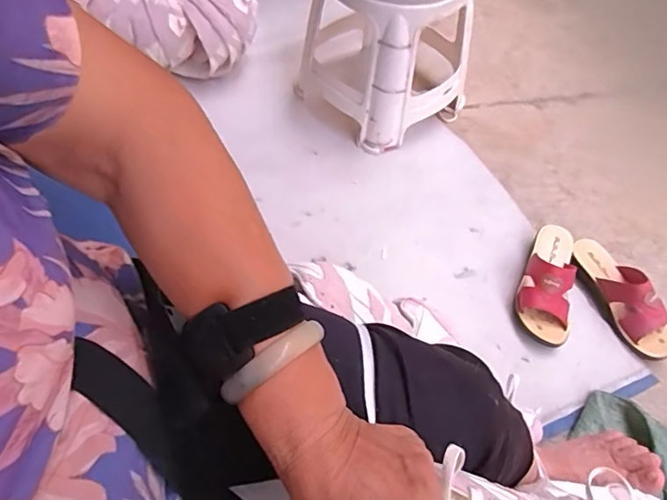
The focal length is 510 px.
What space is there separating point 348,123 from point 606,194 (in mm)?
538

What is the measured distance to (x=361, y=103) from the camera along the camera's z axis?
39.01 inches

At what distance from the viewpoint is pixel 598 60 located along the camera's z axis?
1.322m

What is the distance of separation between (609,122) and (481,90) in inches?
11.69

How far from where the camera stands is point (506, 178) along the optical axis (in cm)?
102.7

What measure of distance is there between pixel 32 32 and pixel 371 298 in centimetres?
43.1

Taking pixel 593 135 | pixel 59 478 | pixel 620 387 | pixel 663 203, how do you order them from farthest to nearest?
pixel 593 135, pixel 663 203, pixel 620 387, pixel 59 478

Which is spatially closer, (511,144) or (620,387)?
(620,387)

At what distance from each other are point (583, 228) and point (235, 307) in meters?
0.891

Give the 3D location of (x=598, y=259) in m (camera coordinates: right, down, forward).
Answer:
(0.464, 0.017, 0.888)

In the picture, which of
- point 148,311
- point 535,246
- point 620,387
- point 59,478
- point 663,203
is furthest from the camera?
point 663,203

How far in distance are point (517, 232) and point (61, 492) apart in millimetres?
843

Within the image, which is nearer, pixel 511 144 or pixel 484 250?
pixel 484 250

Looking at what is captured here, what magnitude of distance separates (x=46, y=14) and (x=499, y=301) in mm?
782

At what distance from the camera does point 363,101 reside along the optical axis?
98.6cm

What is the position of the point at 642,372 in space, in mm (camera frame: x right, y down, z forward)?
(490, 193, 798)

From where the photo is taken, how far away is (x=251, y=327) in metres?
0.269

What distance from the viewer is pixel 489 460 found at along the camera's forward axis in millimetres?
384

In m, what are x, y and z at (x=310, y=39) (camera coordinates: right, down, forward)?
(-0.045, -0.419, 1.023)

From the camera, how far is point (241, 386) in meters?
0.270

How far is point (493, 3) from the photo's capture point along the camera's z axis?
1.415m

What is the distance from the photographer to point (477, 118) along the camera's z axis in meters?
1.125

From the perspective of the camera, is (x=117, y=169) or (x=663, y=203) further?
(x=663, y=203)
